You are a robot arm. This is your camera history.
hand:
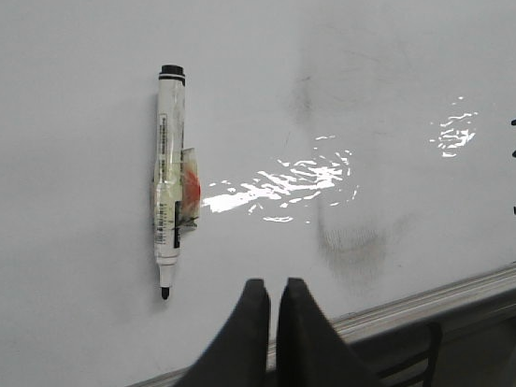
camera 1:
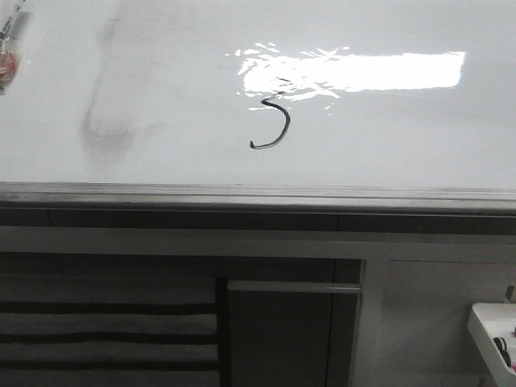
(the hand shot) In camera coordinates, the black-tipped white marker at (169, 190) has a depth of twenty-seven centimetres.
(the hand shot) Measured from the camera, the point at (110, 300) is twenty-nine centimetres away.
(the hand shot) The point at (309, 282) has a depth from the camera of thirty-one centimetres.
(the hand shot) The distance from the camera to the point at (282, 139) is thirty-one centimetres.
